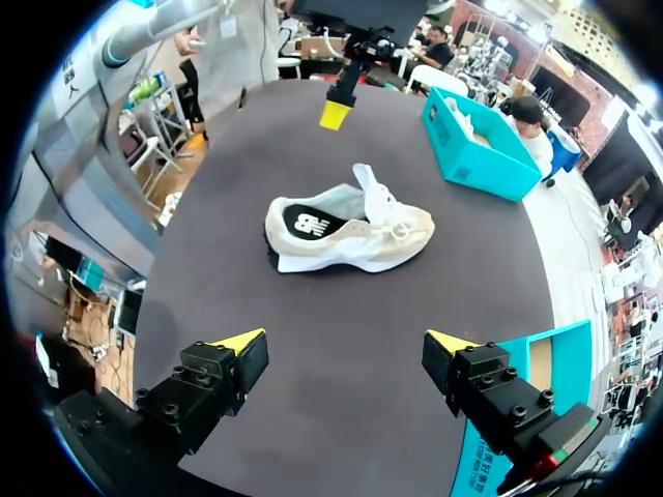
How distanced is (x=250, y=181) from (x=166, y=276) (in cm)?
27.4

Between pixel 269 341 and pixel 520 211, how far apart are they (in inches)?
29.18

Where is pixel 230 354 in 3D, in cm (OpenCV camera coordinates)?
(-4.4, 3.8, 6.9)

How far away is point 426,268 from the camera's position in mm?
388

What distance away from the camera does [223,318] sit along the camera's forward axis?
30.7 cm

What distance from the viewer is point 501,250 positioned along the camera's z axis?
1.419ft

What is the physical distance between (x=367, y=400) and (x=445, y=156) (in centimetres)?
57.3

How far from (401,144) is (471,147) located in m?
0.213

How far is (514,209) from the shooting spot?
0.508 meters

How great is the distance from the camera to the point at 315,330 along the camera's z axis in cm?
32.0

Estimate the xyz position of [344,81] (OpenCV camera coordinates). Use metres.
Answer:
(-0.002, -0.165, 0.159)

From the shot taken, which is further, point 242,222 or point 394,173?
point 394,173

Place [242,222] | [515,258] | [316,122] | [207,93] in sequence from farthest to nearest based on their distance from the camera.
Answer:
[207,93]
[316,122]
[515,258]
[242,222]

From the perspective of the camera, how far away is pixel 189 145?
5.088ft

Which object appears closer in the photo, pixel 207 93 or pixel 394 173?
pixel 394 173

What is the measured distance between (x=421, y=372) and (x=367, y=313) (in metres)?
0.137

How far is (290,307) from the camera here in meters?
0.332

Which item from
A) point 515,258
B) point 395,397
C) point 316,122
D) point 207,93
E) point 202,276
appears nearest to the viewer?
point 395,397

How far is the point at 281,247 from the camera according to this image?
30.2 centimetres

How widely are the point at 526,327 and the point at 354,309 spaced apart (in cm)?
40.7

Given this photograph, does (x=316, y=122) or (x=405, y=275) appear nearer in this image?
(x=405, y=275)

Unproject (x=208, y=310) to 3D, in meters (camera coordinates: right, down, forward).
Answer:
(-0.233, 0.094, 0.309)

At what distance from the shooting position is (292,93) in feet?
2.132
